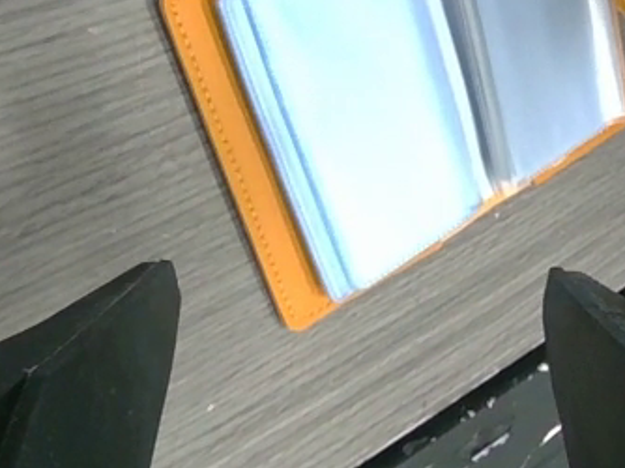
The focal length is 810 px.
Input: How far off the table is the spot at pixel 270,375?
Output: Its height is 0.0 centimeters.
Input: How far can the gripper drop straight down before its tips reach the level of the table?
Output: The drop is 8.1 centimeters.
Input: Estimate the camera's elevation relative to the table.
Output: It's 20.1 centimeters up.
